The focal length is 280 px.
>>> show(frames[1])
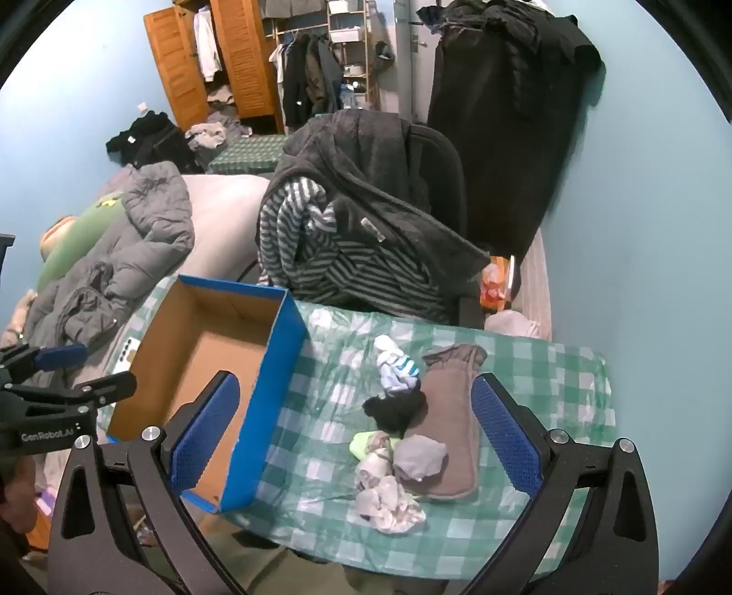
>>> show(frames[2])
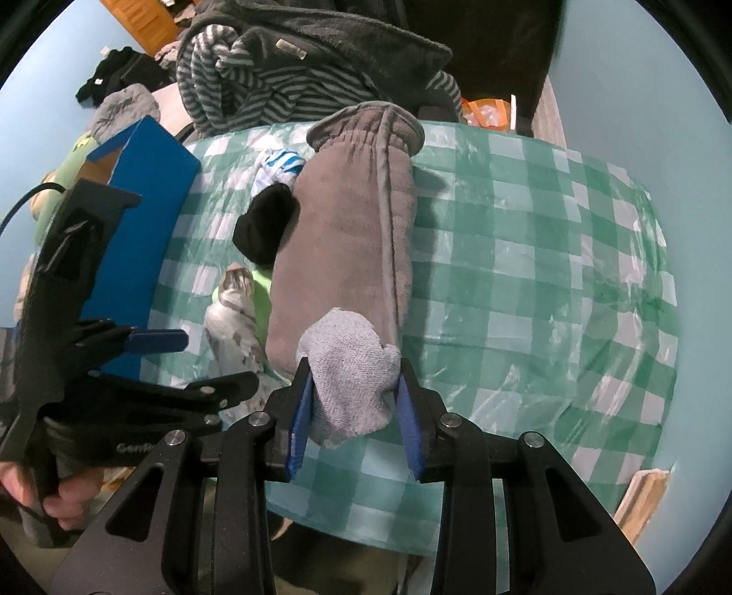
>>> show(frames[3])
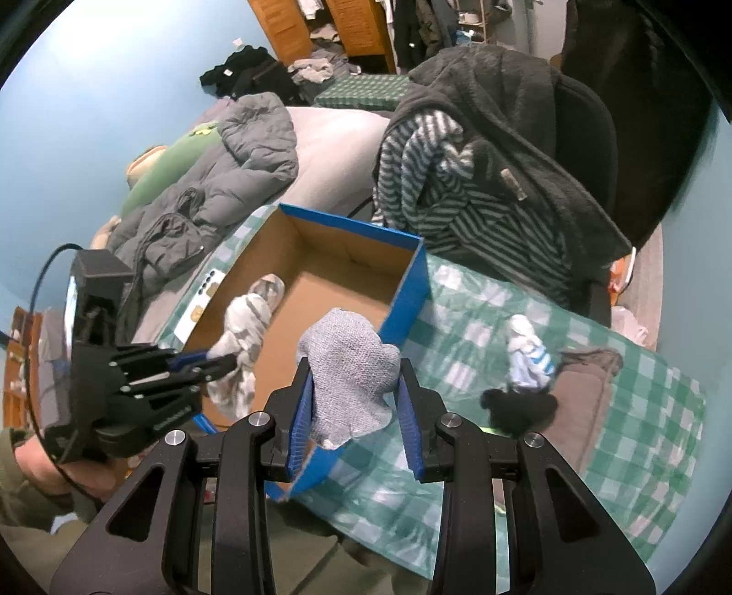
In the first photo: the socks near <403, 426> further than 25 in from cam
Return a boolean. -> false
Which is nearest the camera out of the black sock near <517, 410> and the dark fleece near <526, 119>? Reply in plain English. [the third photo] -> Closer: the black sock
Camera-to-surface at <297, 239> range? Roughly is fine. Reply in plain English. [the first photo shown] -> I'd say 24 in.
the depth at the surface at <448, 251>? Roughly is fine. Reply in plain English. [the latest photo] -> 24 in, roughly.
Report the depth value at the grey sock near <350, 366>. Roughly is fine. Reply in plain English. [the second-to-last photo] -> 5 in.
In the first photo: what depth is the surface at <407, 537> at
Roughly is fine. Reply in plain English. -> Roughly 10 in.
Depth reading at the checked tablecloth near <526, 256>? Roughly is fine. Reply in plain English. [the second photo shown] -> Roughly 8 in from the viewpoint.
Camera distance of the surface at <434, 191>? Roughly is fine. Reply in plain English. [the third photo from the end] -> That's 20 in.
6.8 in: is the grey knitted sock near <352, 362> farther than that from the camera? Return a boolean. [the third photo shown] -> false
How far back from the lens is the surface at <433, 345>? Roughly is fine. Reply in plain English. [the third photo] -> It's roughly 14 in from the lens.
